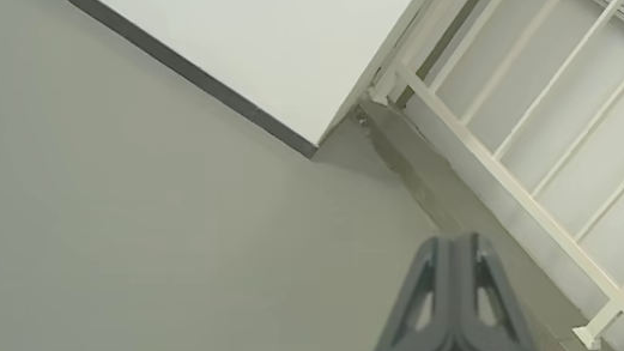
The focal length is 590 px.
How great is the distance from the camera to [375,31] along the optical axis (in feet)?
4.30

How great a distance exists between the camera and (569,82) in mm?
1268

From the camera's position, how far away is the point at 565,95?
1272 mm

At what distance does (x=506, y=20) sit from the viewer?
1400mm
